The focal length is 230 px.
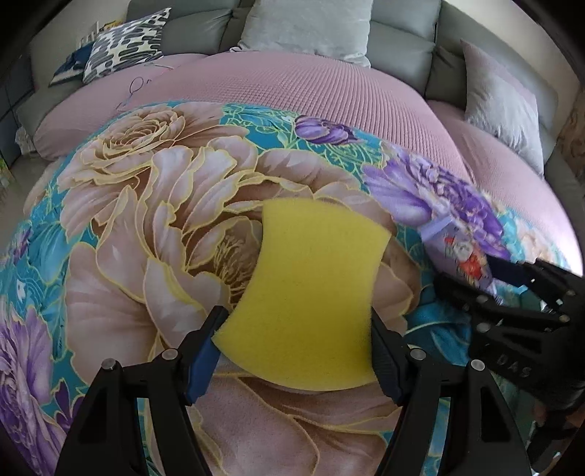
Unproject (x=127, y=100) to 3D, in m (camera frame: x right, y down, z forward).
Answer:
(-0.371, -0.342, 0.315)

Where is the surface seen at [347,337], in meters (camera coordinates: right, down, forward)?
(0.025, 0.038, 0.092)

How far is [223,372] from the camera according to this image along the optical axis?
0.338ft

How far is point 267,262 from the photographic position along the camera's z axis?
10.3cm

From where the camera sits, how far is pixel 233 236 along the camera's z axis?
0.465ft

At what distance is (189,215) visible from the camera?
0.145 m

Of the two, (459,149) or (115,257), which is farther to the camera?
(459,149)

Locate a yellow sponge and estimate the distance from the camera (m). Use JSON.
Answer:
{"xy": [311, 293], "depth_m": 0.097}

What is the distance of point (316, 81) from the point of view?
31.2 centimetres

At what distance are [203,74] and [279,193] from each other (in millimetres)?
384

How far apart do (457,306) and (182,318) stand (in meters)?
0.172

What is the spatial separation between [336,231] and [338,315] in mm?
41

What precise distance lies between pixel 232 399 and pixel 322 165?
0.187 m

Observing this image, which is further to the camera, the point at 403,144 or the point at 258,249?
the point at 403,144

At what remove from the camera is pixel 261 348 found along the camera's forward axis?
0.286 ft

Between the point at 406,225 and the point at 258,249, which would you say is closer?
the point at 258,249

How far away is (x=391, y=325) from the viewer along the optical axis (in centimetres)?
12.3

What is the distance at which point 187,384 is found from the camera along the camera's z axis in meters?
0.062
